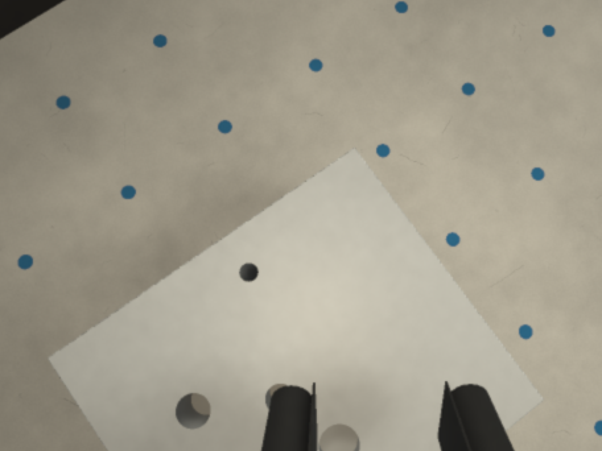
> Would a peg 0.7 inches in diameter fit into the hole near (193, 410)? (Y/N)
N
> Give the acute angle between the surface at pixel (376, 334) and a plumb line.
approx. 90 deg
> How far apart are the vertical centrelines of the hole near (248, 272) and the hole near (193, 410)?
approx. 1.8 inches
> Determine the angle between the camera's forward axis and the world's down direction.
approx. 11 deg
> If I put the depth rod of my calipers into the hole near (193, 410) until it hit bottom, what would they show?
approx. 0.6 inches
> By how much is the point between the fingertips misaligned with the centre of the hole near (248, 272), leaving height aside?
approx. 2.1 inches
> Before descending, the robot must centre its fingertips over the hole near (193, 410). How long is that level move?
approx. 2.1 inches
